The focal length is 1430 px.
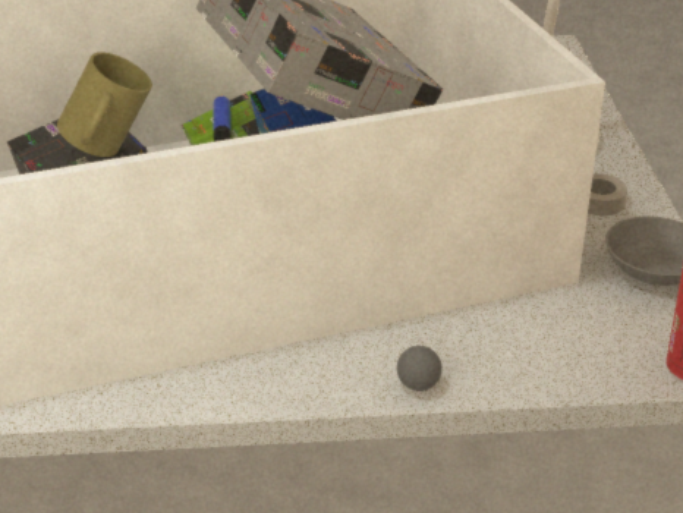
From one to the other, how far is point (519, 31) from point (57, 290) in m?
0.53

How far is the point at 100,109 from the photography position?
1.31 m

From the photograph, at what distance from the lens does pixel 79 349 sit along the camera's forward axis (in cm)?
123.5

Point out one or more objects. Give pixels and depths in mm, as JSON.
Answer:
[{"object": "bowl", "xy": [650, 248], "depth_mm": 1455}]

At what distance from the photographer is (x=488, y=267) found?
1359 mm

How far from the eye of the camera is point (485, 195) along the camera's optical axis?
1309 mm

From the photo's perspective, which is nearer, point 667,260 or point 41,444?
point 41,444

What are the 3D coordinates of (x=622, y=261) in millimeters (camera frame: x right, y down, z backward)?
(270, 5, -1390)

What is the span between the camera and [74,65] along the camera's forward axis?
1.52 meters

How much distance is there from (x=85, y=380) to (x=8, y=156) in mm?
390

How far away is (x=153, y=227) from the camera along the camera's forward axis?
1195 millimetres

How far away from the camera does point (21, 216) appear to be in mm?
1142

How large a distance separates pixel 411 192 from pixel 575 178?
6.61 inches

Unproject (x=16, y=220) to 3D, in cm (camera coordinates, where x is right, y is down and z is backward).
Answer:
(-26.2, -2.9, -114.3)

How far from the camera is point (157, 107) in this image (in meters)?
1.58

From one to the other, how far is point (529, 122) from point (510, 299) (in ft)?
0.63
